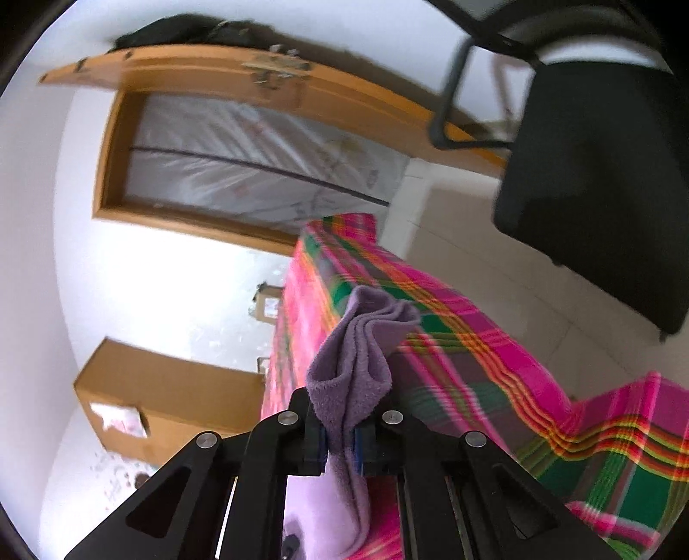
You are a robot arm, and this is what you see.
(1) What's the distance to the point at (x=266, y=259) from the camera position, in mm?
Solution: 1533 millimeters.
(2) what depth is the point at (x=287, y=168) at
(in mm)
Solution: 1555 millimeters.
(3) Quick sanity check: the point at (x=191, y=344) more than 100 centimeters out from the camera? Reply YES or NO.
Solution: YES.
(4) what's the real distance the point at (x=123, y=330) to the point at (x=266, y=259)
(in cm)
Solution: 130.8 centimeters.
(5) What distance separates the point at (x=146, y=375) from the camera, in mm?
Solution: 1405 millimeters.
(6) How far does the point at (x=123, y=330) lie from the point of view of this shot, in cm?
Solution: 150.7 centimeters.
